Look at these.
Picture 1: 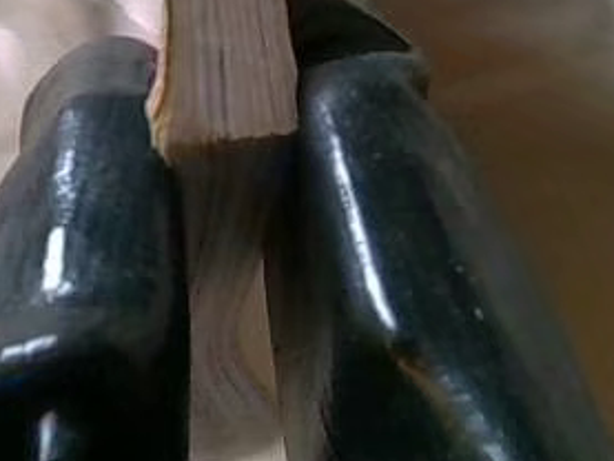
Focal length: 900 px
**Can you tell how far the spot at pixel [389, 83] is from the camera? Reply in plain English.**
The distance from the camera to the spot at pixel [389, 83] is 6.9 cm.

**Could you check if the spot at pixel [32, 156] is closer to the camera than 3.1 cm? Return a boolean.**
False

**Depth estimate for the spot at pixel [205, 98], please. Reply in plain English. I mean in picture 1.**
In camera coordinates, the spot at pixel [205, 98] has a depth of 6.6 cm.

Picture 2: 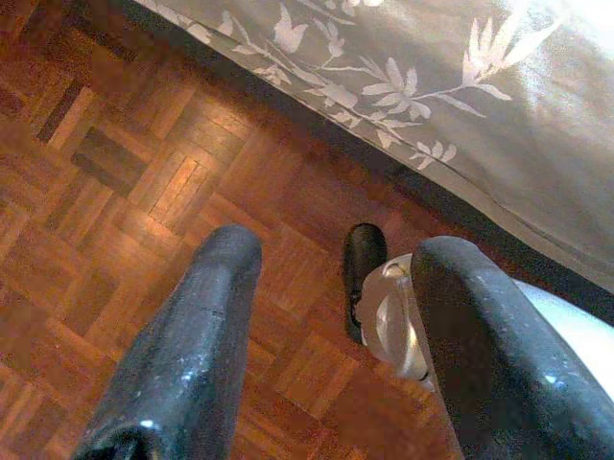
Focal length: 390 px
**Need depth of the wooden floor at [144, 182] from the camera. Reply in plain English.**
Measured from the camera, the wooden floor at [144, 182] is 69.0 cm away.

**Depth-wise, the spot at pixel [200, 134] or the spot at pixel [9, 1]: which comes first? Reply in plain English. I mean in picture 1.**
The spot at pixel [200, 134] and the spot at pixel [9, 1] differ in depth, and the closer of them is the spot at pixel [200, 134].

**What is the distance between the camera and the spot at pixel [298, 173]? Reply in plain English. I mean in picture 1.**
The depth of the spot at pixel [298, 173] is 6.7 cm.

